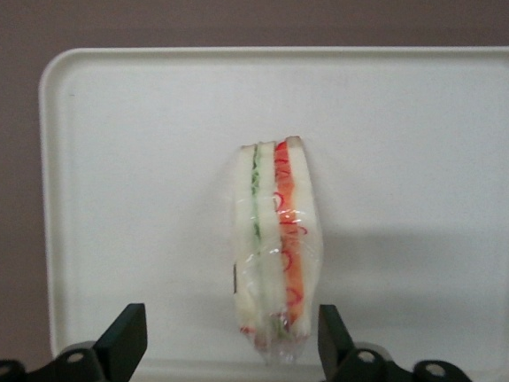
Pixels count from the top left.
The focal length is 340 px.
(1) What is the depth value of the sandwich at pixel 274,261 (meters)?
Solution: Somewhere near 0.186 meters.
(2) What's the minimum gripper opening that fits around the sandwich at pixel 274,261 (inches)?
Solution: Looks like 2.0 inches.
